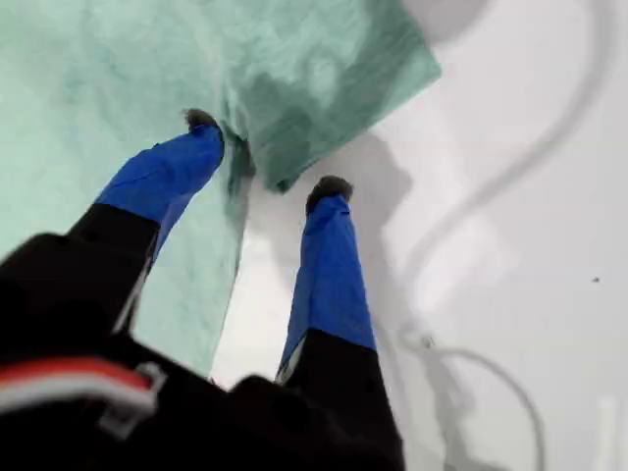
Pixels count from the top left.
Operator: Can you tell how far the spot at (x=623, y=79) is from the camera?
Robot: Roughly 6.8 inches.
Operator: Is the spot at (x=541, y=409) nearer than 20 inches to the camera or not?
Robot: Yes.
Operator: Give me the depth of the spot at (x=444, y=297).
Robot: Roughly 8.5 inches.
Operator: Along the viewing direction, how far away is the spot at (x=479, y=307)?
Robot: Roughly 8.3 inches.
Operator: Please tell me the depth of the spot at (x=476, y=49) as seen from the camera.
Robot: Roughly 7.4 inches.
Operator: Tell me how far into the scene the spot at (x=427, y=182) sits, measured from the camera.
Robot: Roughly 8.2 inches.
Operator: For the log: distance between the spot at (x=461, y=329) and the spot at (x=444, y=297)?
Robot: Roughly 0.6 inches.
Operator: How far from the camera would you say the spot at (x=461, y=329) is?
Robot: Roughly 8.6 inches.
